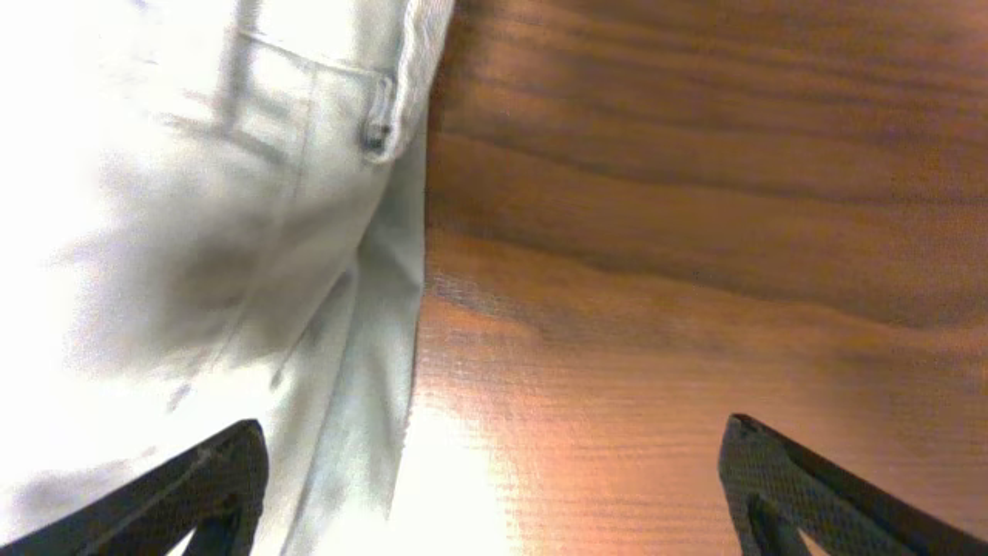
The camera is six inches above the table.
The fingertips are two inches off the table.
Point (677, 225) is zero inches above the table.
